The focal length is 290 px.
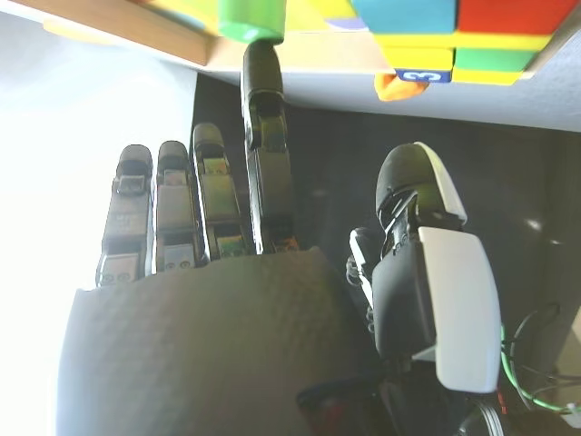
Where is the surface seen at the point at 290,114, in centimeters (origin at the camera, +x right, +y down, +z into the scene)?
(-0.7, -27.6, 71.2)

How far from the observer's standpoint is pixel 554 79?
251 mm

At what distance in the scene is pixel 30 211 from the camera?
12.76 inches

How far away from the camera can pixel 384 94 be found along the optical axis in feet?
0.932

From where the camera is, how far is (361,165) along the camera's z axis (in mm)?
688

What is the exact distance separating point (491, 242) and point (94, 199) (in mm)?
759

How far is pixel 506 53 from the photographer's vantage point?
0.106 meters

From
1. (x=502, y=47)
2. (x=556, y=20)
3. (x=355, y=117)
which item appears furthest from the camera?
(x=355, y=117)

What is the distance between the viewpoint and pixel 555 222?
581mm

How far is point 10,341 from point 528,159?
90.7 cm

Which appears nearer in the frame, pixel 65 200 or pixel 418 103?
pixel 65 200

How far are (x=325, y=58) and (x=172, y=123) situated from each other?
30.6 centimetres

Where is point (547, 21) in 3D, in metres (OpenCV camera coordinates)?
(0.075, -0.060, 0.080)

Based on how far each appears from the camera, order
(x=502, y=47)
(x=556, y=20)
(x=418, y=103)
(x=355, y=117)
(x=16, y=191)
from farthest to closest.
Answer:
(x=355, y=117) → (x=418, y=103) → (x=16, y=191) → (x=502, y=47) → (x=556, y=20)

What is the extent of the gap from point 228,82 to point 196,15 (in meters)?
0.308

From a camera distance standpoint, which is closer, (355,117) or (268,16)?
(268,16)

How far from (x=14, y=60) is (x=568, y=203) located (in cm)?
90.4

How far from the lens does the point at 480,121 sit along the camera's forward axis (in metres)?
0.565

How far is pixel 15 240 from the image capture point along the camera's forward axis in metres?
0.320

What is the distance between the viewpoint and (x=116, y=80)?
349 mm

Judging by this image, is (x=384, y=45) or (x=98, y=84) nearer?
(x=384, y=45)

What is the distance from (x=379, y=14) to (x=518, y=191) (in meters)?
0.671

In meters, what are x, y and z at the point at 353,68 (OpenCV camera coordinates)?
(0.039, -0.103, 0.185)
